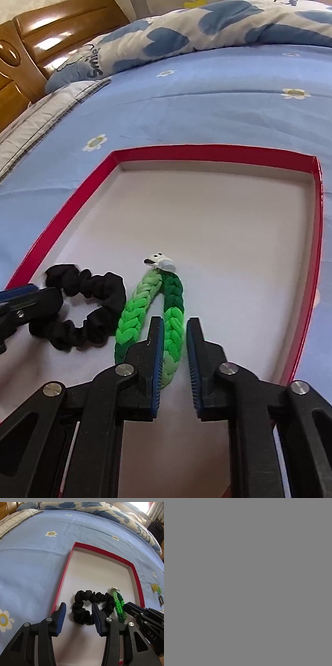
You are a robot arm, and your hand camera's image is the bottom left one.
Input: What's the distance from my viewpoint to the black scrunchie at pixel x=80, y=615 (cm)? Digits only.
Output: 12.3
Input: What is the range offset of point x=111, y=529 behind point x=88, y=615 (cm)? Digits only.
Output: 26.2
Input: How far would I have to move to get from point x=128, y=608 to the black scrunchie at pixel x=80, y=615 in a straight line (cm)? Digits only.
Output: 9.6
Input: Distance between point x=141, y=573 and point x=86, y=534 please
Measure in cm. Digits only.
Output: 28.4
